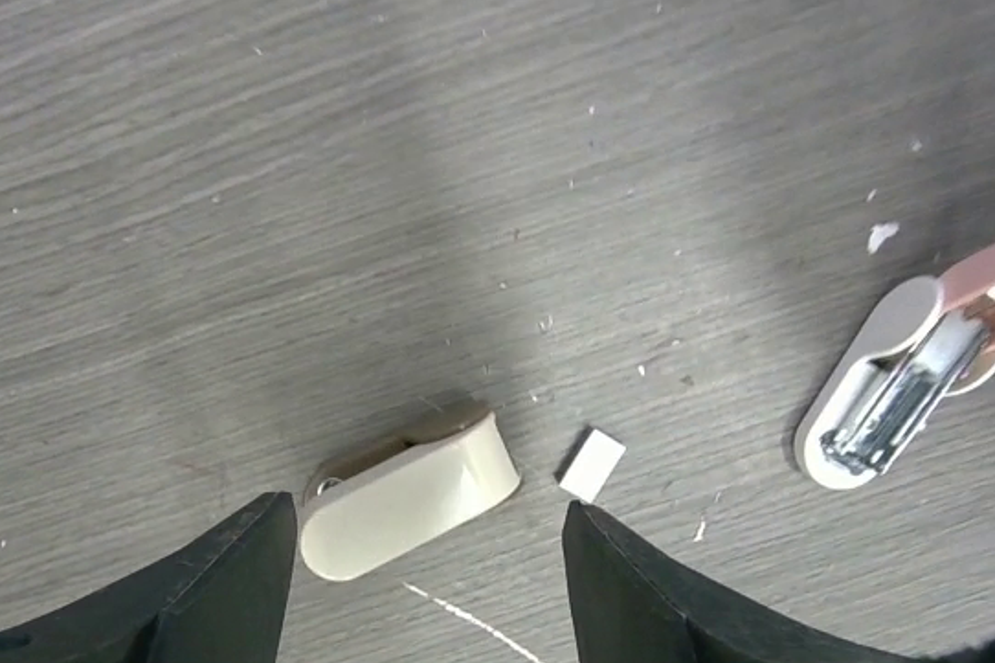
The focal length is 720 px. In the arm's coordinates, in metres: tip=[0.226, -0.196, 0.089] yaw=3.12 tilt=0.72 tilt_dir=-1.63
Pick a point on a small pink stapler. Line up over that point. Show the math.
Small pink stapler: pixel (937, 338)
Going straight down, the gripper lands at: (422, 466)
Gap right in the picture ≈ 0.149 m
Gap up in the picture ≈ 0.035 m
Picture right, in the arm's axes = (cos(yaw), sin(yaw)) = (cos(3.12), sin(3.12)) = (-1.000, 0.022)
Picture up, in the arm's axes = (-sin(yaw), cos(yaw)) = (-0.022, -1.000)
Move = gap right · picture right + gap up · picture up = 0.149 · (-1.000, 0.022) + 0.035 · (-0.022, -1.000) = (-0.150, -0.032) m
New position = tip + move = (0.226, -0.196) + (-0.150, -0.032) = (0.076, -0.228) m
Distance to move = √((-0.150)² + (-0.032)²) = 0.153 m
Already lined up (within 0.02 m)? 0.153 ≥ 0.02, so no
